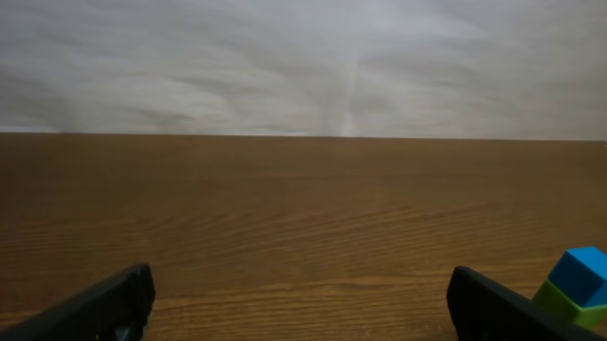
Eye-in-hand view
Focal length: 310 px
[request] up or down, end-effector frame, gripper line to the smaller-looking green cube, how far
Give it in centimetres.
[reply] down: 11.3
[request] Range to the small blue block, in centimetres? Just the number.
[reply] 21.8
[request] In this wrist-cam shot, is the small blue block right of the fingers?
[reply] yes
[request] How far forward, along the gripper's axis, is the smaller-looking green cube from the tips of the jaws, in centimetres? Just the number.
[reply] 10.3
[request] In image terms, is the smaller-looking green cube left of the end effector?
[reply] no
